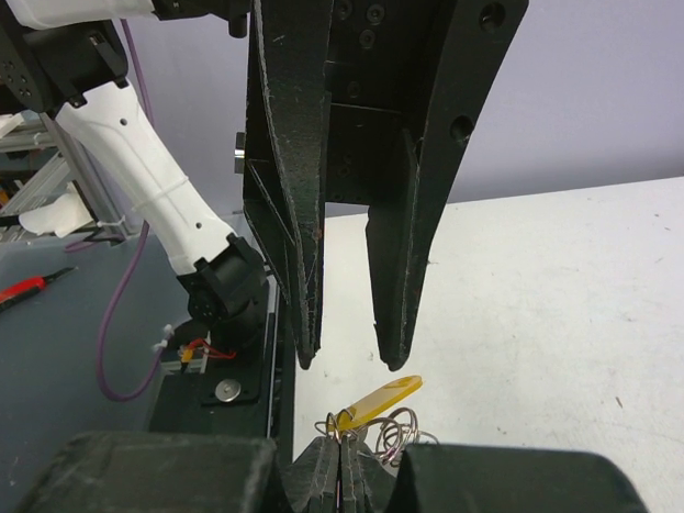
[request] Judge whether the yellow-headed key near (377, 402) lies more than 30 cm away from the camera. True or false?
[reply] false
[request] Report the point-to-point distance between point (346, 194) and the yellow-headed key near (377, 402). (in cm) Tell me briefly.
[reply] The estimated distance from the yellow-headed key near (377, 402) to point (346, 194) is 8.4 cm.
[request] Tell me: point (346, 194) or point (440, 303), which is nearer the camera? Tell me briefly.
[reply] Comparing how far point (346, 194) and point (440, 303) are from the camera, the nearer is point (346, 194).
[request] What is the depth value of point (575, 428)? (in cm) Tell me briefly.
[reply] Point (575, 428) sits 42.9 cm from the camera.
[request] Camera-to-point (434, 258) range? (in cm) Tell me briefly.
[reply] Point (434, 258) is at a depth of 63.8 cm.
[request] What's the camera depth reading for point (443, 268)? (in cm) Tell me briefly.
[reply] Relative to the camera, point (443, 268) sits at a depth of 62.2 cm.
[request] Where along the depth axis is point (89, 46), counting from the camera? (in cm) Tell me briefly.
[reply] The distance between the lens and point (89, 46) is 37.5 cm.
